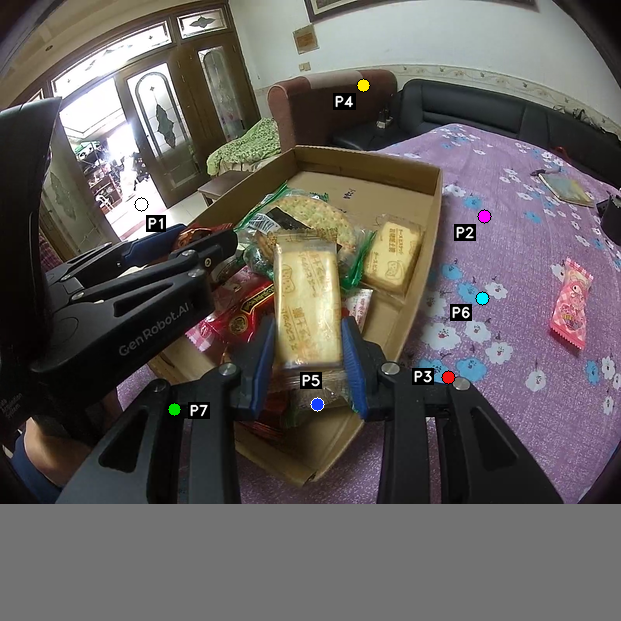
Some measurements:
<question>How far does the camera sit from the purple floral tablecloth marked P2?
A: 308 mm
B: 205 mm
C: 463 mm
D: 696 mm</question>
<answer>B</answer>
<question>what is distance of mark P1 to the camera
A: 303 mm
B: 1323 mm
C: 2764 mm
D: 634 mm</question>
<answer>C</answer>
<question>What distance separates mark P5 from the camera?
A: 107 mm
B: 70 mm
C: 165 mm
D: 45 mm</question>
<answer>A</answer>
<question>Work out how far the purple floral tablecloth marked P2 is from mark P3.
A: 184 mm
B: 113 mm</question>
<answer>A</answer>
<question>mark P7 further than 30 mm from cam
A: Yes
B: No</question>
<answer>A</answer>
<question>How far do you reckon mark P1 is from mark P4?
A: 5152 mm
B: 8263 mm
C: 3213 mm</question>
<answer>C</answer>
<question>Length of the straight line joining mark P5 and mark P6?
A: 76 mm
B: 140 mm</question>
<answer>B</answer>
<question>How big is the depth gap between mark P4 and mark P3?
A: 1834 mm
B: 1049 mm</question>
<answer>B</answer>
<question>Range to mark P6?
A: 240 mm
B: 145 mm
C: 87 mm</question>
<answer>B</answer>
